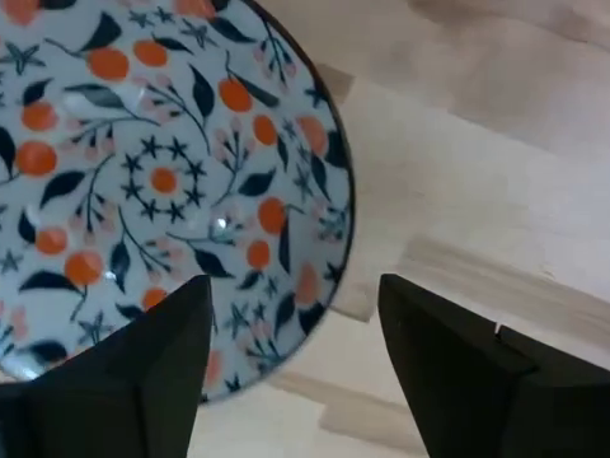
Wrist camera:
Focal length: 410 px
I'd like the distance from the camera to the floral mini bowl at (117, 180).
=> about 14.3 centimeters
